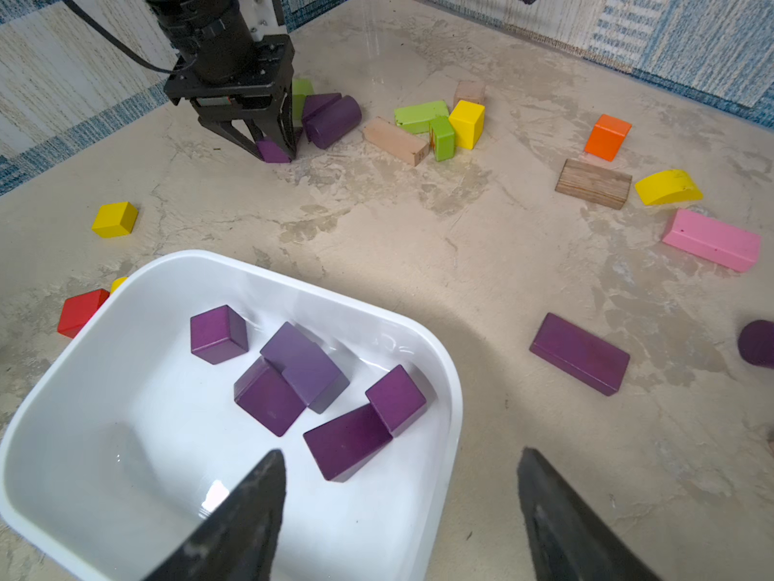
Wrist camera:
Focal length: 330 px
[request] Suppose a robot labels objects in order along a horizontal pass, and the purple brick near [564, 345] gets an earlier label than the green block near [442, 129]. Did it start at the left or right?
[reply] Right.
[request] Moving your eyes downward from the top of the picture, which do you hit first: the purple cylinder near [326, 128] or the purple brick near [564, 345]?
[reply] The purple cylinder.
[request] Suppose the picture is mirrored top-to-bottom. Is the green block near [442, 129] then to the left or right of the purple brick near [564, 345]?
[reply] Left.
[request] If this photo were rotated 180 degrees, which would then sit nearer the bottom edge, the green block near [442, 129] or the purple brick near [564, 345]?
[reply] The green block.
